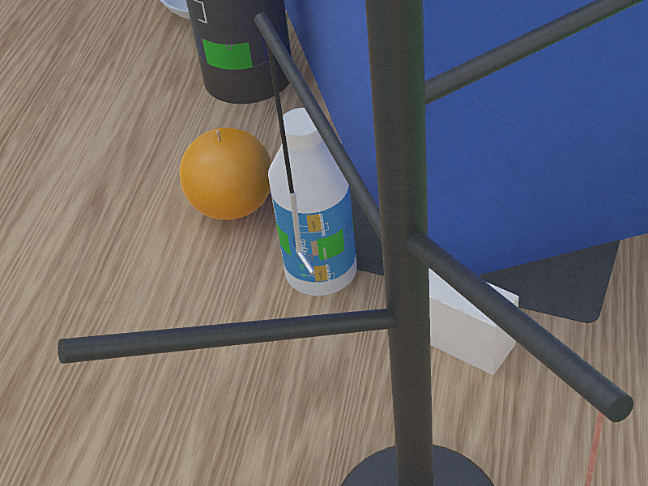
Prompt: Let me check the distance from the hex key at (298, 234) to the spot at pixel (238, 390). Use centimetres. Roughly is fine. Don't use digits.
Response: Fifteen centimetres

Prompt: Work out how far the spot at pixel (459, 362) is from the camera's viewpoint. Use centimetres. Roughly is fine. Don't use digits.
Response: Seventy-two centimetres

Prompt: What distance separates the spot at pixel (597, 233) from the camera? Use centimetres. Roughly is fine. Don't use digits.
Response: Seventy-eight centimetres

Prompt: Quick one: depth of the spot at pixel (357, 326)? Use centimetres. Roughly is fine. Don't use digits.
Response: Forty-seven centimetres

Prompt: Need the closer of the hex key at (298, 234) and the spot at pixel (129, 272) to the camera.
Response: The hex key at (298, 234)

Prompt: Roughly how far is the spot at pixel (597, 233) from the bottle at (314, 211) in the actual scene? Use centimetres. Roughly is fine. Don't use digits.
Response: Twenty-three centimetres

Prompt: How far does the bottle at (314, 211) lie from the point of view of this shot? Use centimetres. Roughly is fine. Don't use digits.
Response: Seventy-one centimetres

